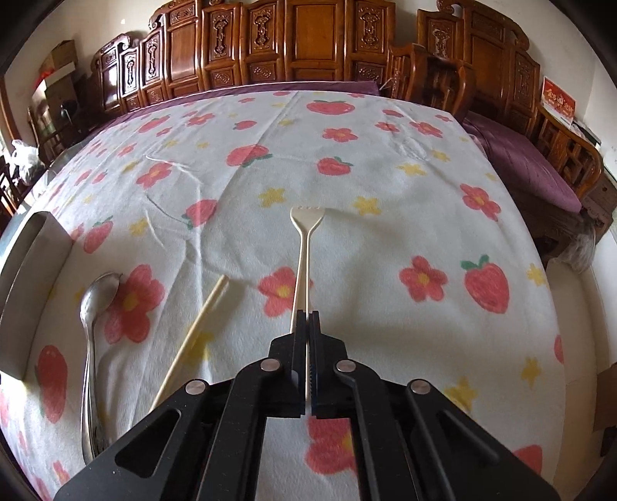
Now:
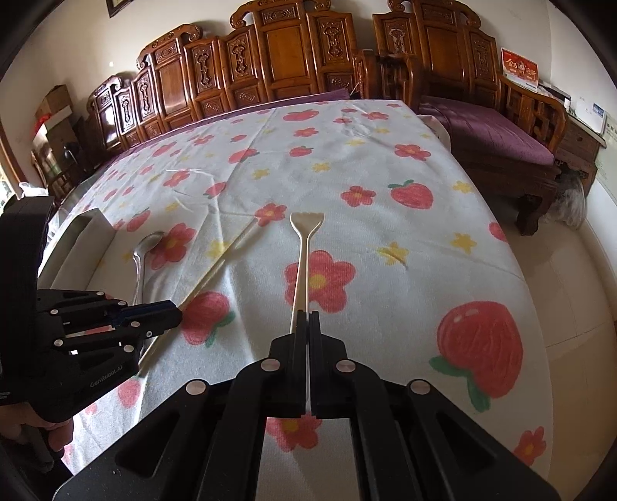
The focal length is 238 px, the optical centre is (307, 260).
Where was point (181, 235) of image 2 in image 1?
[143, 290]
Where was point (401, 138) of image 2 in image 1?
[465, 173]
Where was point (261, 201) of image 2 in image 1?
[271, 258]
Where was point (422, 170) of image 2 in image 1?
[498, 240]
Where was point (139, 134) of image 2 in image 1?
[140, 98]
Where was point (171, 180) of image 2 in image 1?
[146, 176]
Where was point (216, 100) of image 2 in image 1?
[228, 72]
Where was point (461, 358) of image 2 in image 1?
out of view
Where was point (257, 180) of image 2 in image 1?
[265, 210]
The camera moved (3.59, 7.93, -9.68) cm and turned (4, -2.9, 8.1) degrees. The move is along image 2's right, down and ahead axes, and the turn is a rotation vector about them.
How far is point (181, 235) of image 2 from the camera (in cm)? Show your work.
Match in image 1: (143, 290)
Lens distortion: too large to triangulate
Estimated depth ~ 24.9 cm
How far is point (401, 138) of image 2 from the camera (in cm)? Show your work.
Match in image 1: (465, 173)
Lens distortion: too large to triangulate
Estimated depth ~ 32.0 cm
